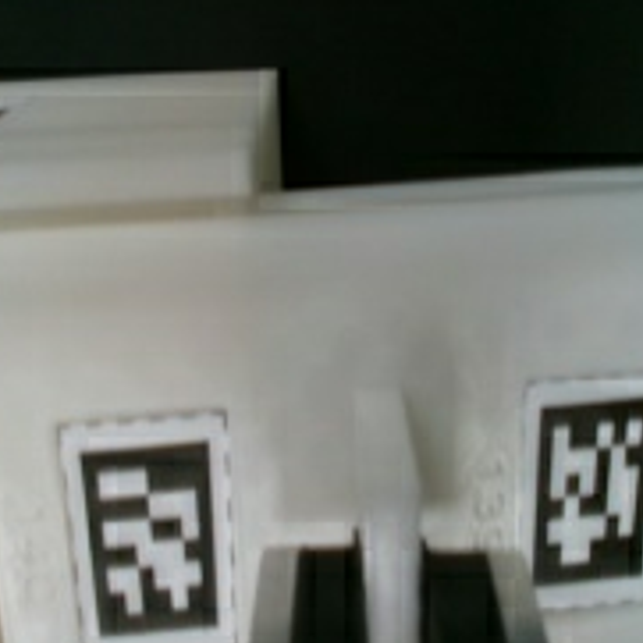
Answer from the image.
Quick one: depth of pixel (474,126) (centimetres)? Round it. Don't use digits.
fourteen centimetres
If I'm looking through this camera, how far away is pixel (317,69) (centimetres)? Round it. Don't use digits.
thirteen centimetres
I'd like to know the distance between pixel (367,133) and pixel (229,19). Give it in centimetres. Round it. Don't use digits.
four centimetres
How far is it from pixel (254,26) over to pixel (15,51) (centimetres)? Round it. Don't use digits.
six centimetres
